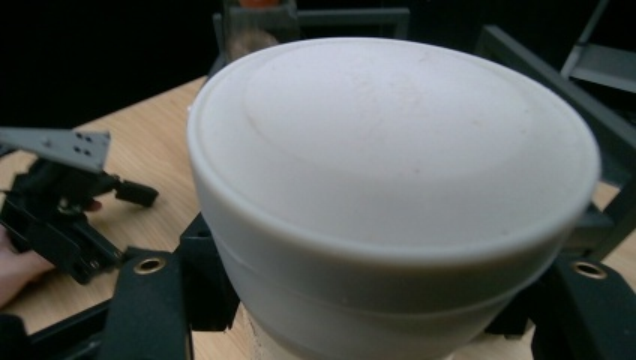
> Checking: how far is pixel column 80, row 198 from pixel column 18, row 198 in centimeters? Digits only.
4.3
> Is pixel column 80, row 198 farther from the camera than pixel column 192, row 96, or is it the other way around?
pixel column 192, row 96
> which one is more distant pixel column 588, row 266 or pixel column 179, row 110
pixel column 179, row 110
